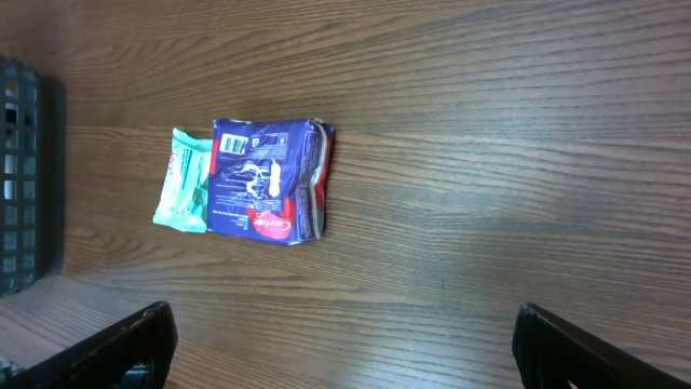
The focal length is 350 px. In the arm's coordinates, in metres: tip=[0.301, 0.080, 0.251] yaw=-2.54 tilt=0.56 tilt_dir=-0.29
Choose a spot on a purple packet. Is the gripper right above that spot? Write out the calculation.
Purple packet: pixel (270, 156)
Spot straight below the gripper: (442, 228)
Gap right in the image ≈ -0.160 m
Gap up in the image ≈ 0.070 m
Image right, in the arm's axes = (cos(yaw), sin(yaw)) = (cos(-2.54), sin(-2.54)) = (-0.824, -0.566)
Image up, in the arm's axes = (-sin(yaw), cos(yaw)) = (0.566, -0.824)
Move = gap right × image right + gap up × image up = -0.160 × (-0.824, -0.566) + 0.070 × (0.566, -0.824) = (0.171, 0.033) m
New position = tip + move = (0.301, 0.080) + (0.171, 0.033) = (0.472, 0.113) m
Distance to move = √(0.171² + 0.033²) = 0.174 m
Lined up (within 0.02 m)? 0.174 ≥ 0.02, so no
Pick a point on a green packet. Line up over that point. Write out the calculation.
Green packet: pixel (180, 211)
Spot straight below the gripper: (442, 228)
Gap right in the image ≈ -0.305 m
Gap up in the image ≈ 0.009 m
Image right, in the arm's axes = (cos(yaw), sin(yaw)) = (cos(-2.54), sin(-2.54)) = (-0.824, -0.566)
Image up, in the arm's axes = (-sin(yaw), cos(yaw)) = (0.566, -0.824)
Move = gap right × image right + gap up × image up = -0.305 × (-0.824, -0.566) + 0.009 × (0.566, -0.824) = (0.256, 0.165) m
New position = tip + move = (0.301, 0.080) + (0.256, 0.165) = (0.557, 0.245) m
Distance to move = √(0.256² + 0.165²) = 0.305 m
Lined up to begin with (within 0.02 m)? 0.305 ≥ 0.02, so no
